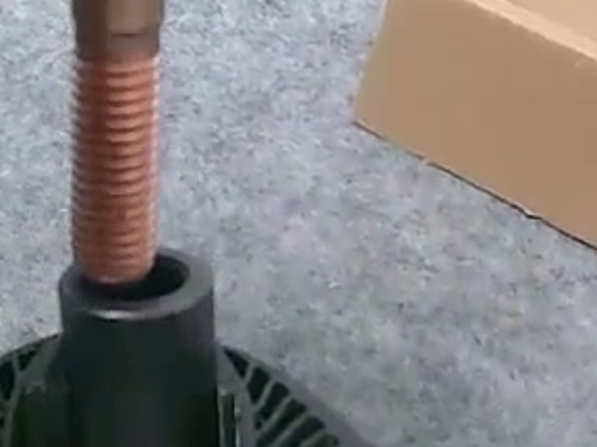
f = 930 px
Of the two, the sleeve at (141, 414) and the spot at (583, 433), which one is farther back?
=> the spot at (583, 433)
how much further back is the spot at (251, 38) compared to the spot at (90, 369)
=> 9.0 inches, approximately.
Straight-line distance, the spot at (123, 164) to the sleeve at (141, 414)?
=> They're about 1.3 inches apart.
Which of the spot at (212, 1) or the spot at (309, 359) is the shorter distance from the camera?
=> Should be the spot at (309, 359).
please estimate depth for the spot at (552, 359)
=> It's roughly 11.3 inches from the lens.
